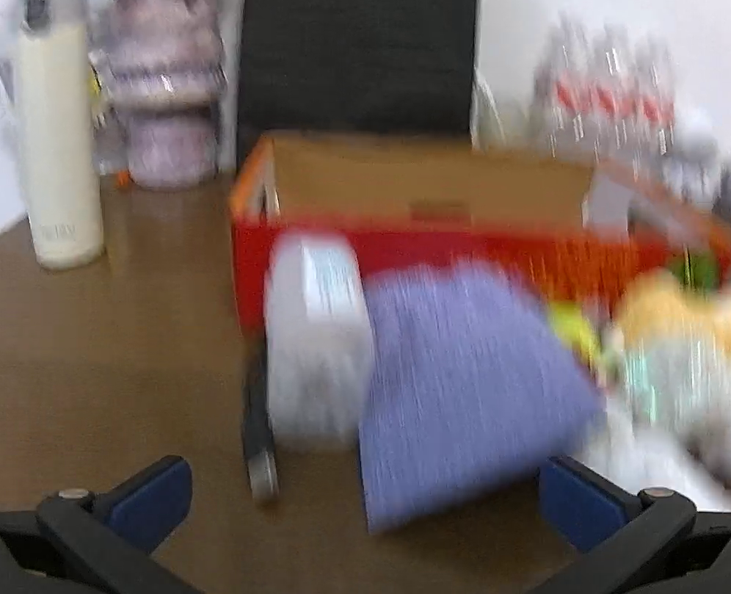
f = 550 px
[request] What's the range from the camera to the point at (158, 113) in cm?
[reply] 55.0
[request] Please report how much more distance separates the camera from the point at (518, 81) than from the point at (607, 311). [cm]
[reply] 32.4
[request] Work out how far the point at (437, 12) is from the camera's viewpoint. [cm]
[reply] 50.8
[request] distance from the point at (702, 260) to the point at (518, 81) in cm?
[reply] 42.1
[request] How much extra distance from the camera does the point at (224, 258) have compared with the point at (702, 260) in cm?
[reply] 10.0
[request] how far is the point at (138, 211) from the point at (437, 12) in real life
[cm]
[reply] 36.3
